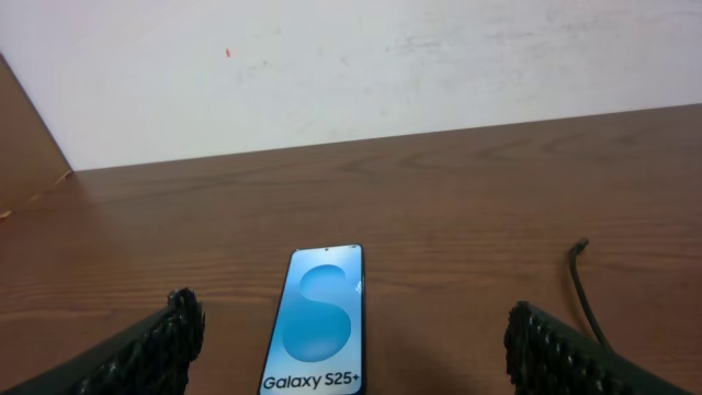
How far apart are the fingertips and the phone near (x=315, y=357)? Approximately 18.8 cm.
